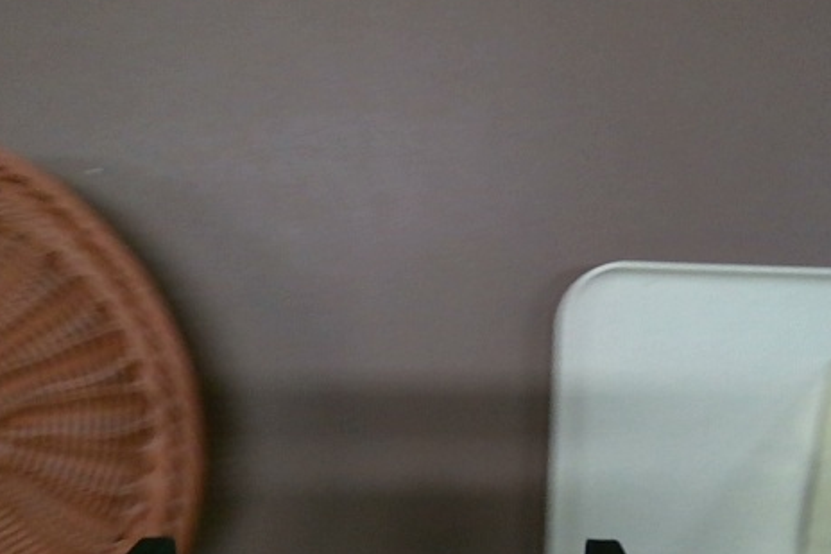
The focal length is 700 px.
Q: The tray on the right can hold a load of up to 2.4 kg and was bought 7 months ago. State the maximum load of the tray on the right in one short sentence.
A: The tray can hold up to 2.4 kg.
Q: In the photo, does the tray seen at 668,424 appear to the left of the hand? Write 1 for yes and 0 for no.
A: 0
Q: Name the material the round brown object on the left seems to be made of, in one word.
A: Wicker
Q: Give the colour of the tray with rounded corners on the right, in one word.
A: White
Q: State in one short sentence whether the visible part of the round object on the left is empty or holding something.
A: The visible part of it is empty.
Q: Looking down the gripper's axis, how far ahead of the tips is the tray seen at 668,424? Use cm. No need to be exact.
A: 21 centimetres
